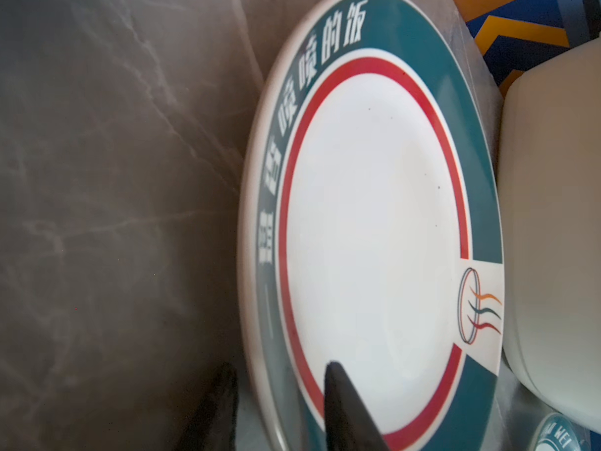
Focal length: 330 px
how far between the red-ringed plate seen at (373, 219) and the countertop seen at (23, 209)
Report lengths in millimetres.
123

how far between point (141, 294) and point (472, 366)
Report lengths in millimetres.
182

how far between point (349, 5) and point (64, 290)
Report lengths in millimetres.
117

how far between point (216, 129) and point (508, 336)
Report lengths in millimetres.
268

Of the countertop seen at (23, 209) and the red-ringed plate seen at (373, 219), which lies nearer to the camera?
countertop

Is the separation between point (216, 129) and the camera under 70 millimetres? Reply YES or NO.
NO

